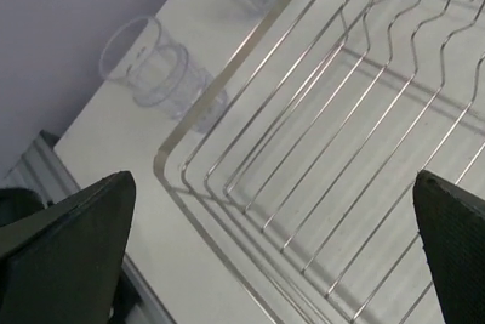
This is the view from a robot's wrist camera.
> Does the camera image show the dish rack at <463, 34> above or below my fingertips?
The dish rack at <463, 34> appears above the fingertips in the camera image.
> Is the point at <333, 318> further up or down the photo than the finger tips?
The point at <333, 318> is further down in the photo.
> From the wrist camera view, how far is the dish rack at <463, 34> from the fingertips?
The dish rack at <463, 34> is 37.0cm away.
